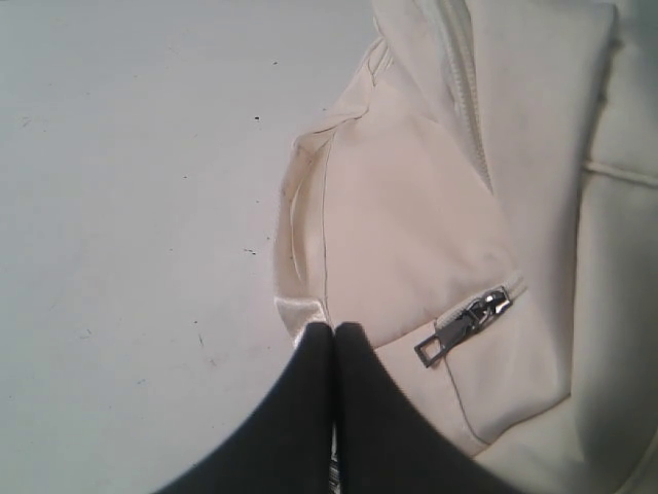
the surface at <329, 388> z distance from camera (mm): 88
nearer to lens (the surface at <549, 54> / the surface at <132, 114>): surface at <549, 54>
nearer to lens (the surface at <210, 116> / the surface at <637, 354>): surface at <637, 354>
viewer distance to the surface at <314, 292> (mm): 266
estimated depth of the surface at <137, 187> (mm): 370
